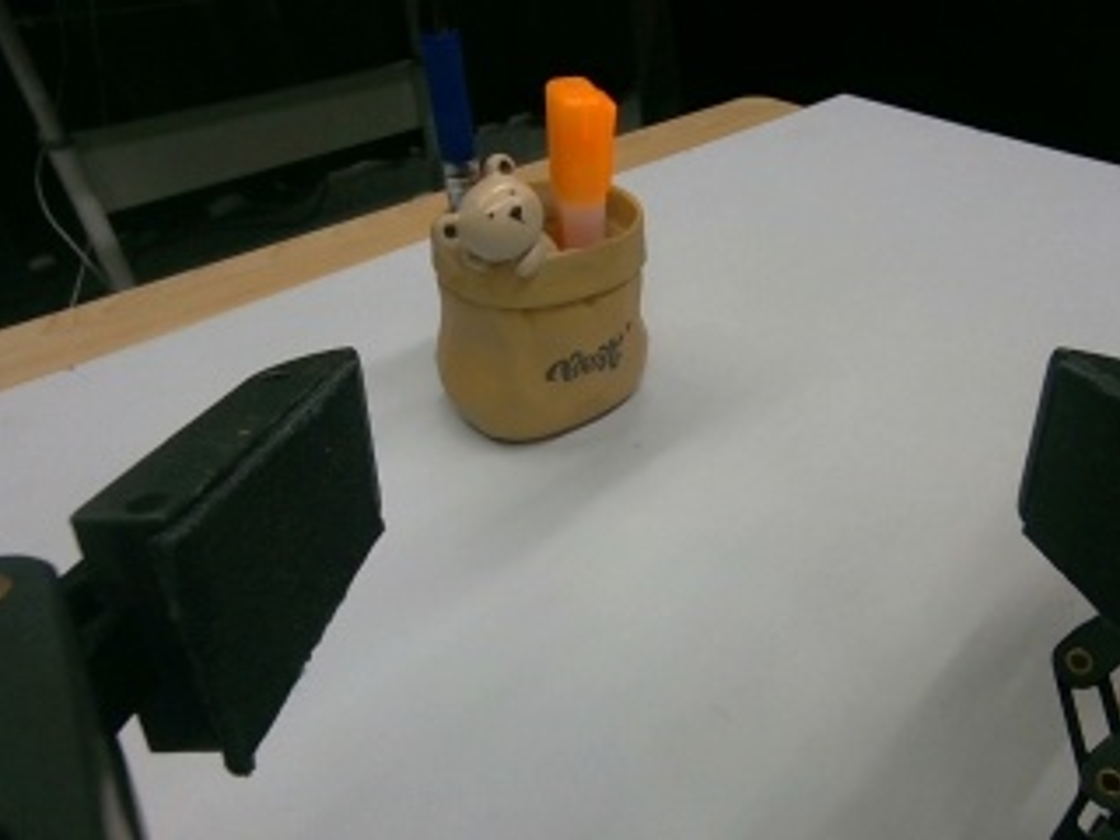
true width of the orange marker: 2 centimetres
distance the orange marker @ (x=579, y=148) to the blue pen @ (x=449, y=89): 4 centimetres
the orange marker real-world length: 5 centimetres
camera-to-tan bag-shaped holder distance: 27 centimetres
